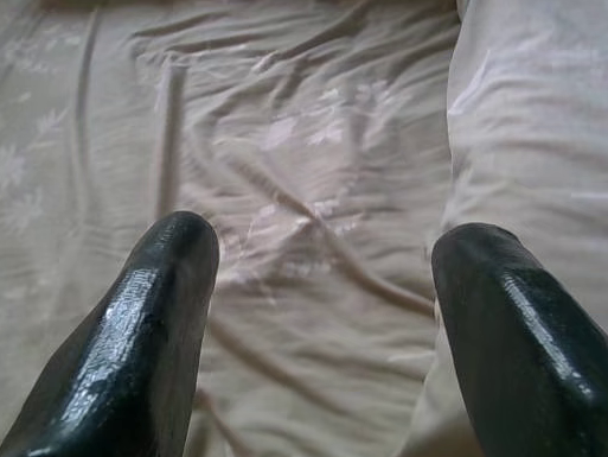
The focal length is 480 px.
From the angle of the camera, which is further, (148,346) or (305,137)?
(305,137)

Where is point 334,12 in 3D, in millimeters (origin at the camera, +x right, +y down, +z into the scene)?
(46, -329, 710)

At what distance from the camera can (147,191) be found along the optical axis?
21.94 inches

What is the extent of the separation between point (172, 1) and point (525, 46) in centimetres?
63.8

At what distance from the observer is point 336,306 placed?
1.417ft

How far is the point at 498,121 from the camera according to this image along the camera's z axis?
395mm

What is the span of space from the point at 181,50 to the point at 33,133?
0.26 m

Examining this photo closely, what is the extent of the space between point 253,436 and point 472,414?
32.4 centimetres

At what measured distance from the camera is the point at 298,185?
519 millimetres

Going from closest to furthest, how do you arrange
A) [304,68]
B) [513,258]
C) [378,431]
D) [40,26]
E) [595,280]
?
[513,258]
[595,280]
[378,431]
[304,68]
[40,26]

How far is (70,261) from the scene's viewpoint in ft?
1.69

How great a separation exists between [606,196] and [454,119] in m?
0.18

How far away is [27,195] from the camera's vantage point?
59.8 centimetres

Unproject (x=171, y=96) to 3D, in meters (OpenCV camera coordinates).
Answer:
(-0.190, -0.188, 0.661)

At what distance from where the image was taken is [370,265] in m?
0.45

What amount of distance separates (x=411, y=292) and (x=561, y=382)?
0.37 meters

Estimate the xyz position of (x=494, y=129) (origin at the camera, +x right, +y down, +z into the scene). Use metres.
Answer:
(0.158, -0.082, 0.391)

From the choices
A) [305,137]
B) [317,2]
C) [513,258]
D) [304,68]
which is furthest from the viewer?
[317,2]

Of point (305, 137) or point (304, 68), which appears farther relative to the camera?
point (304, 68)

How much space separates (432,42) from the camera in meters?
0.63

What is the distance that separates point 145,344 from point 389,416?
34.7 centimetres

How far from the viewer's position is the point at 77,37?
818 mm

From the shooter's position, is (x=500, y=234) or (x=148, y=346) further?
(x=500, y=234)
